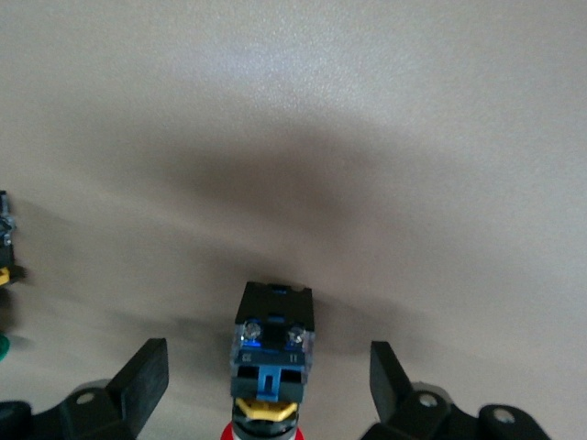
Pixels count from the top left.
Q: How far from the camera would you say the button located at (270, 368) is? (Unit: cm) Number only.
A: 13.1
